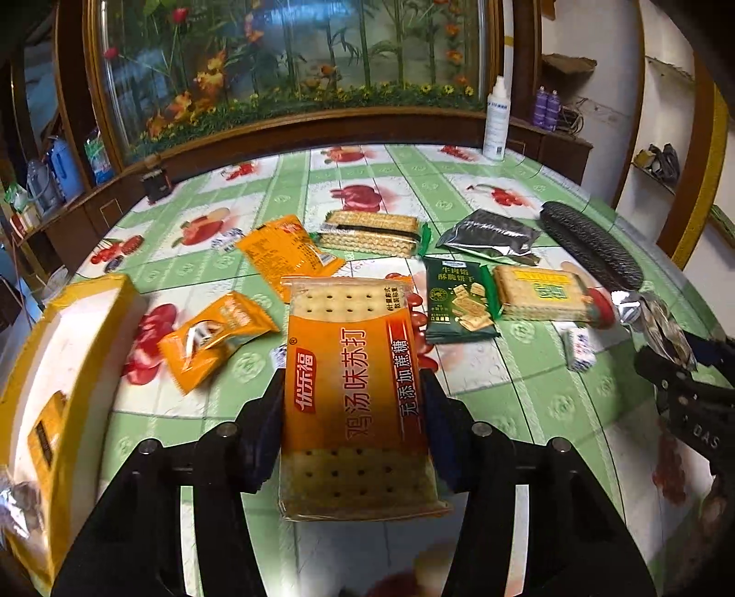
Which is the more distant of the point at column 363, row 436 and the point at column 237, row 160?
the point at column 237, row 160
Of the two, the point at column 349, row 104 and the point at column 585, row 297, which one is farther back?
the point at column 349, row 104
If you stretched a string from the point at column 565, row 126 straight to the point at column 363, row 436, how long would it be?
164.0 cm
Say which is nearer to the lens: the point at column 467, row 162 or the point at column 280, row 399.
the point at column 280, row 399
Checking: how far is the point at column 565, row 126 from my camera right now?
91.7 cm
From the point at column 349, row 104, how far is the point at column 585, row 297?
115.3 cm
How far are the point at column 280, row 399 and the point at column 467, row 162 from each other?
49.3 cm
